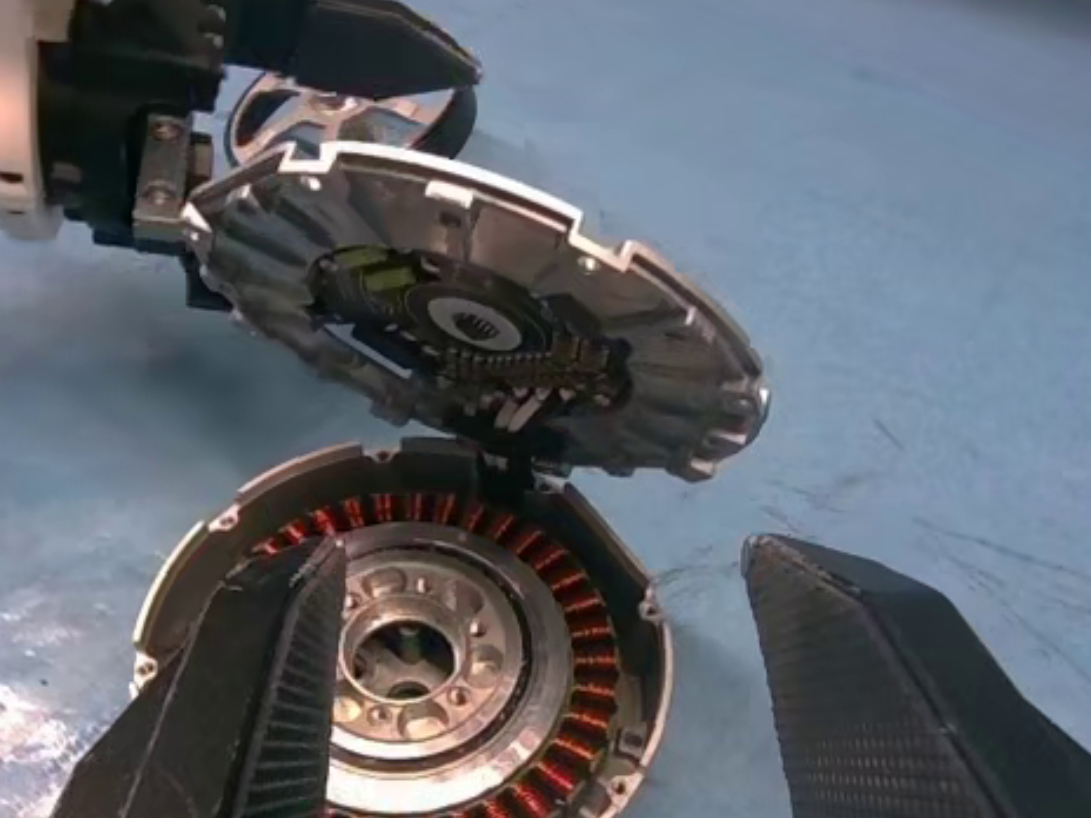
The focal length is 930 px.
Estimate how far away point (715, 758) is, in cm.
19.2
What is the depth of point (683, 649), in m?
0.208
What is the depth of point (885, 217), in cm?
31.0
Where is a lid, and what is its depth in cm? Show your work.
Location: (431, 283)
Edge pixels: (185, 213), (767, 402)
Apparent size = √((767 - 185)² + (402 - 213)²) = 612 px
Physical size ≈ 9.4 cm
Distance = focal length × physical size / apparent size = 930 × 9.4 / 612 = 14.3 cm
